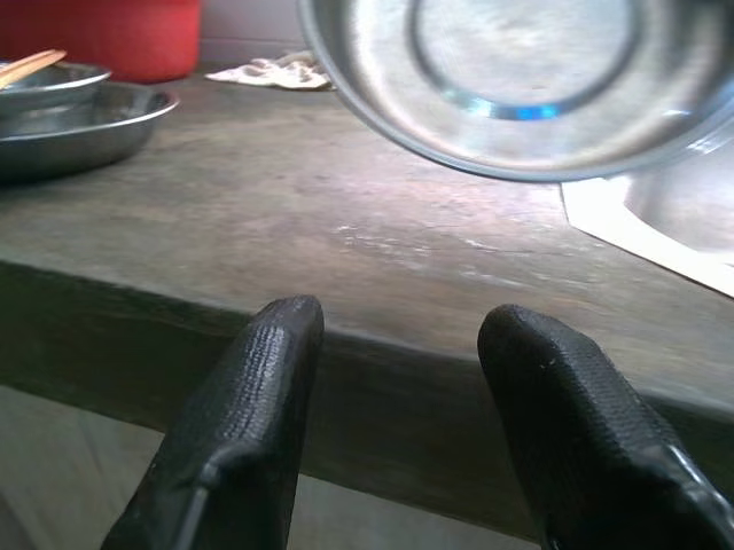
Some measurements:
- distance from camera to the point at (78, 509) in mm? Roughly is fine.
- 335 millimeters
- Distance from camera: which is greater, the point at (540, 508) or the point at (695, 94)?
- the point at (695, 94)
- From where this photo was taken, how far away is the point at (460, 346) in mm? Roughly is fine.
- 139 millimeters
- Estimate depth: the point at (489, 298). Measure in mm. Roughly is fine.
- 163 millimeters
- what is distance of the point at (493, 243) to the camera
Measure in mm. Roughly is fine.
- 200 millimeters
